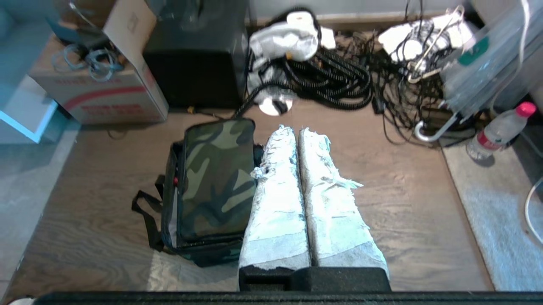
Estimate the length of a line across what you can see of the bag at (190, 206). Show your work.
Actual size ≈ 31.5 cm
Edges: (178, 254), (213, 121)
Apparent size = √((213 - 178)² + (254 - 121)²) = 138 px
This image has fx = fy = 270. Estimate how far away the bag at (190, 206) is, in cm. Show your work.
Distance = focal length × actual size / apparent size = 270 × 31.5 / 138 = 61.6 cm
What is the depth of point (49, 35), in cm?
95.9
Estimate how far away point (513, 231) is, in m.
0.677
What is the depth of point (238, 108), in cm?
90.0
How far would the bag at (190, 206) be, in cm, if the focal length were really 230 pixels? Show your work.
Distance = focal length × actual size / apparent size = 230 × 31.5 / 138 = 52.5 cm
